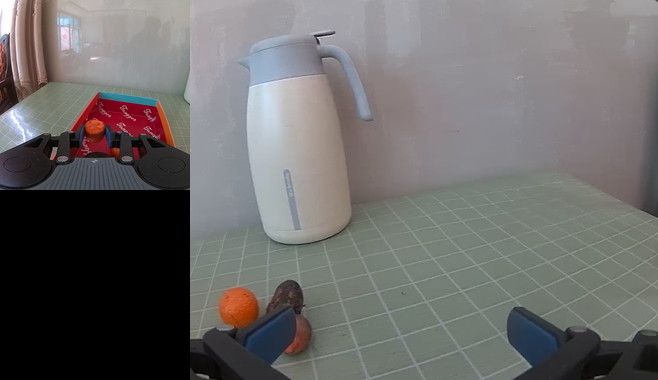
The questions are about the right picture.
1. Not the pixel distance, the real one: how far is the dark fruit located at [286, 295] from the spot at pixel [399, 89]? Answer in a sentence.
The segment joining the dark fruit located at [286, 295] and the spot at pixel [399, 89] has a length of 38.3 cm.
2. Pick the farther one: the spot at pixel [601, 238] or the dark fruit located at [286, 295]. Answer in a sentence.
Checking the spot at pixel [601, 238] against the dark fruit located at [286, 295], the farther from the camera turns out to be the spot at pixel [601, 238].
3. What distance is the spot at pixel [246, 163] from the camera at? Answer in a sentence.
In camera coordinates, the spot at pixel [246, 163] has a depth of 46.1 cm.
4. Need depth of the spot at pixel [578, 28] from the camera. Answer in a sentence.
In camera coordinates, the spot at pixel [578, 28] has a depth of 62.4 cm.
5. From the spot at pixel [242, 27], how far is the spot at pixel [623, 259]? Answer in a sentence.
The estimated distance from the spot at pixel [623, 259] to the spot at pixel [242, 27] is 61.3 cm.
